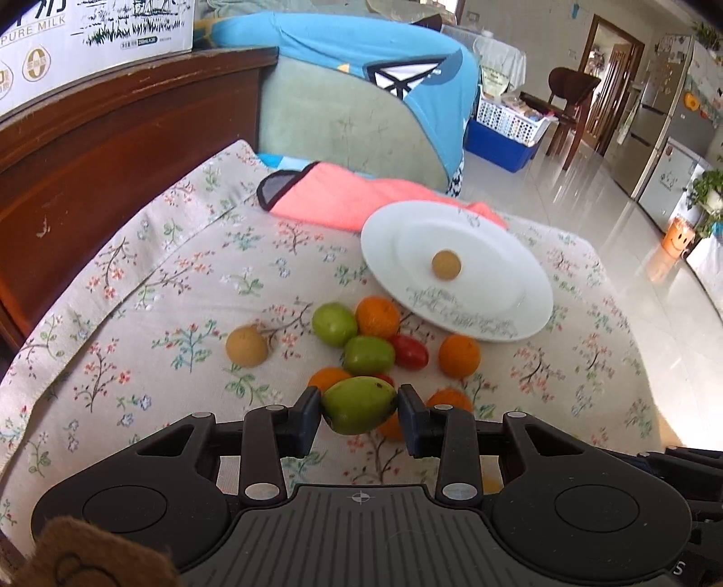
From this vantage point, how far off is the green fruit at (357, 402)? Round it. Say it as you would aloud.
Answer: Thirteen centimetres.
How long would a straight line from the green fruit at (357, 402) to the point at (208, 407) be? Round it. Say it as you would aloud.
Answer: Twelve centimetres.
Relative to the camera, is the plate at (497, 289) nearer than the point at (353, 343)?
Answer: No.
checking depth order, the pink cloth at (335, 199) or the point at (172, 558) nearer the camera?
Answer: The point at (172, 558).
Tell me how far into the scene the point at (208, 407) sits, measured from the camera. Round it. Say it as you would aloud.
Answer: Twenty centimetres.
Is distance camera to the point at (410, 319) smaller than 10 centimetres?
Answer: No.
